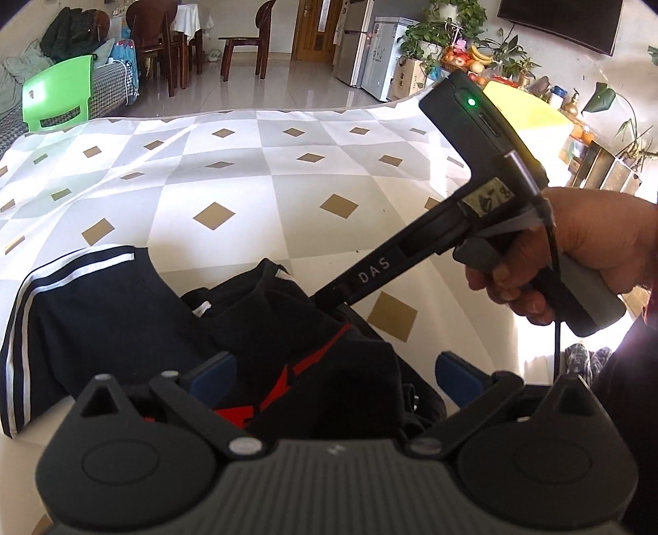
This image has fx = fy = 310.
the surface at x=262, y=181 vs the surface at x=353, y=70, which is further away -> Of the surface at x=262, y=181 and the surface at x=353, y=70, the more remote from the camera is the surface at x=353, y=70.
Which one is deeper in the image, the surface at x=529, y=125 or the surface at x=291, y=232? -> In terms of distance to the camera, between the surface at x=291, y=232 and the surface at x=529, y=125 the larger belongs to the surface at x=529, y=125.
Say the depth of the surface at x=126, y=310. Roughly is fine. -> In this image, the depth of the surface at x=126, y=310 is roughly 197 mm.
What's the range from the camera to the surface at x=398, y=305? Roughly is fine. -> Along the camera's viewing axis, the surface at x=398, y=305 is 305 mm out.
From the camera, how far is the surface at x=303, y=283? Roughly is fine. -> The surface at x=303, y=283 sits 310 mm from the camera.
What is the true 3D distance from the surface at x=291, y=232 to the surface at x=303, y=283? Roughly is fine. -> From the surface at x=291, y=232 to the surface at x=303, y=283 it is 82 mm.
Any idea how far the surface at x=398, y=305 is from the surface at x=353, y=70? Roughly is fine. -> The real-world distance between the surface at x=398, y=305 and the surface at x=353, y=70 is approximately 2795 mm.
